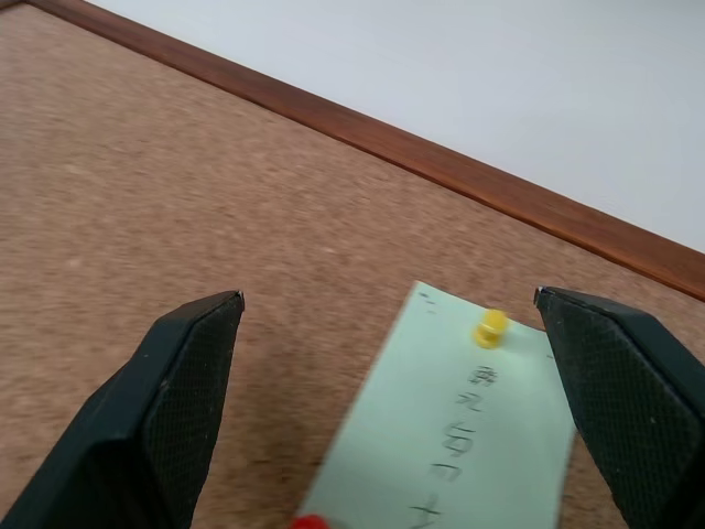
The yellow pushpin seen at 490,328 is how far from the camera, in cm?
The camera is 11.1 cm from the yellow pushpin seen at 490,328.
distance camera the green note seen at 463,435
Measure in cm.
10.3 cm, roughly.
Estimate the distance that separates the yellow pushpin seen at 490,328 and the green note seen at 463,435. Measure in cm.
About 2.7 cm, straight-line.
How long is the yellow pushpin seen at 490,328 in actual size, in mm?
It's about 11 mm long.
